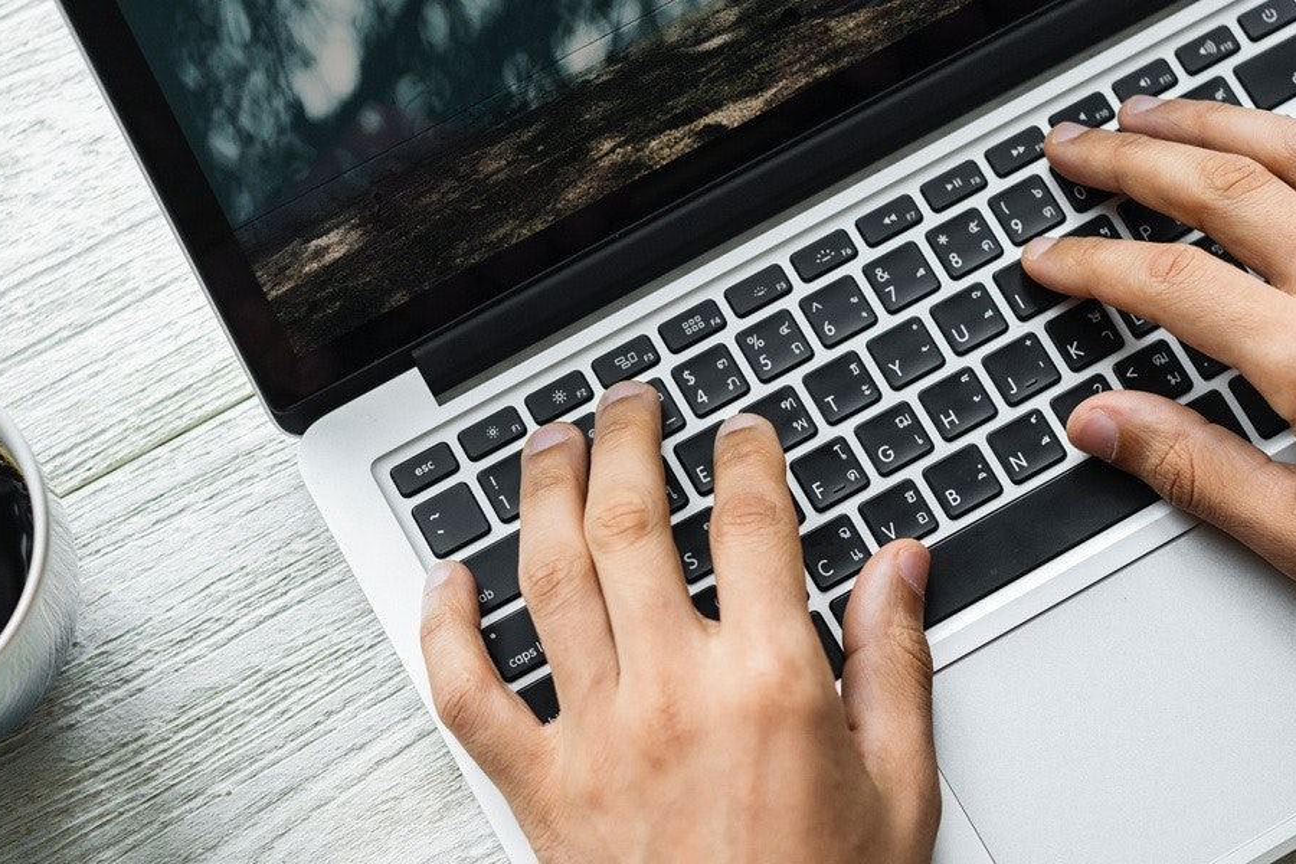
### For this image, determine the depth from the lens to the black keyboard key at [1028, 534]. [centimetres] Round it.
49 cm

